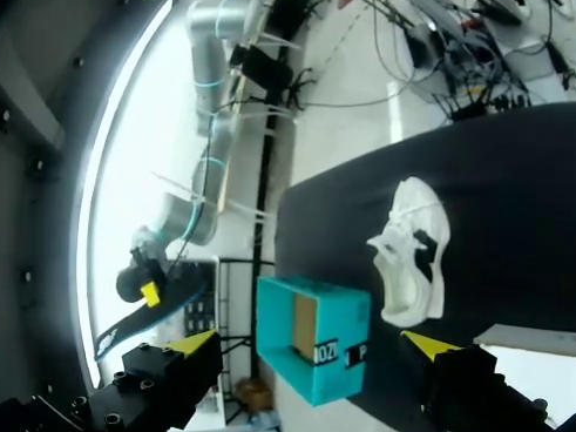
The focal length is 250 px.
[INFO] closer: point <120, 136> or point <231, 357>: point <120, 136>
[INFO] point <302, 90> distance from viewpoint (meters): 2.98
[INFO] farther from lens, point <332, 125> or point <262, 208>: point <262, 208>
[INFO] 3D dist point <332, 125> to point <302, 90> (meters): 1.09
